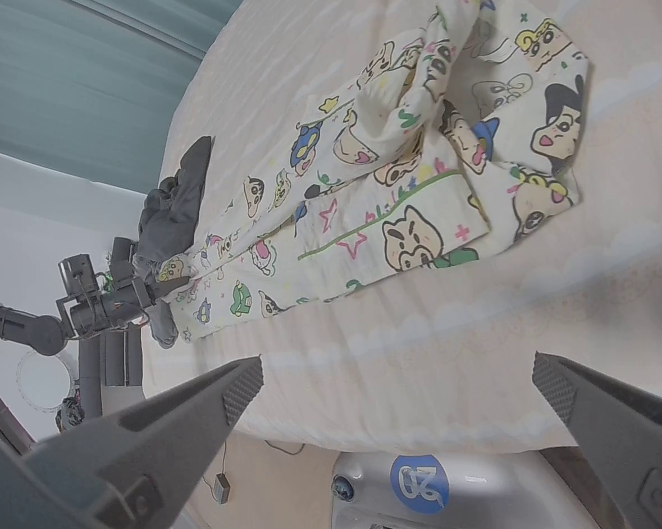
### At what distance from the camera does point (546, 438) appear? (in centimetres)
About 12.8 centimetres.

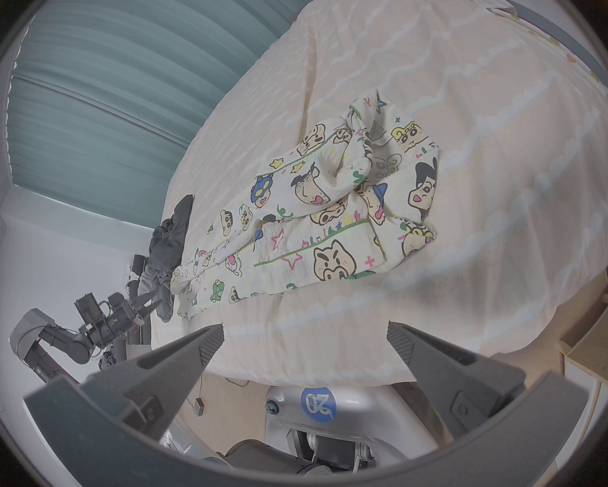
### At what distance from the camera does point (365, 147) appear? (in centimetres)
About 13.4 centimetres.

